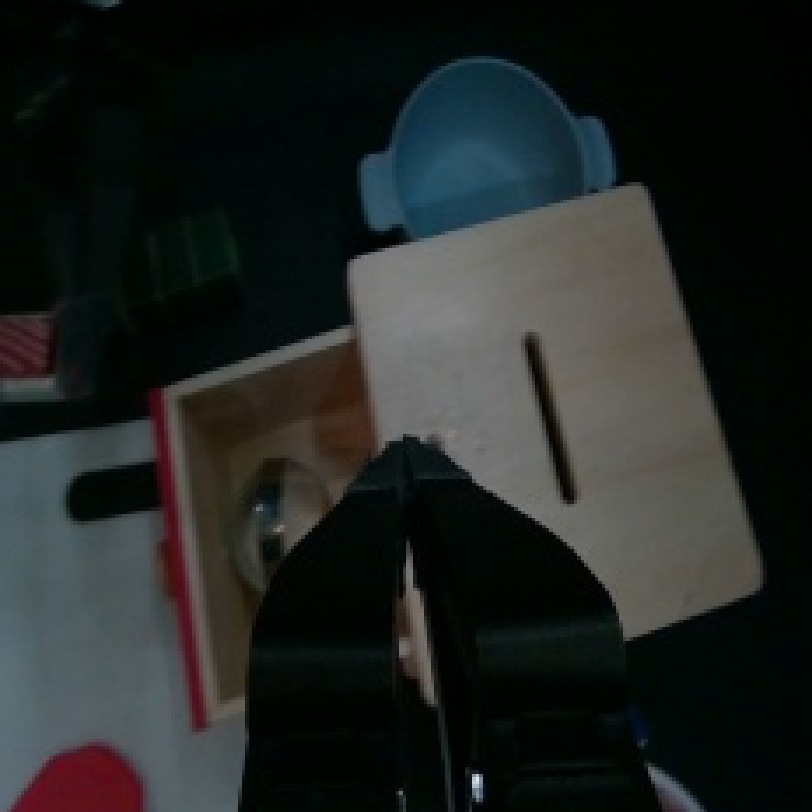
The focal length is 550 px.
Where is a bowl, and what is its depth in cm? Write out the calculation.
Position in the image: (481, 138)
Edge pixels: (359, 170), (572, 114)
Apparent size = √((572 − 359)² + (170 − 114)²) = 220 px
Real size ≈ 13.8 cm
Depth = focal length × real size ÷ apparent size = 550 × 13.8 ÷ 220 = 34.5 cm
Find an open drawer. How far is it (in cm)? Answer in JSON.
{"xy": [180, 516], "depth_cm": 23.7}
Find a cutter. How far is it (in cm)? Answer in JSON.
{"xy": [274, 509], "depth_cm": 27.9}
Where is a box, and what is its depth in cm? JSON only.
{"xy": [540, 411], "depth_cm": 24.2}
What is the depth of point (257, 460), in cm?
33.4
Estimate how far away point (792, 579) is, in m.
0.346
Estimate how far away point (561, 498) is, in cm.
23.1
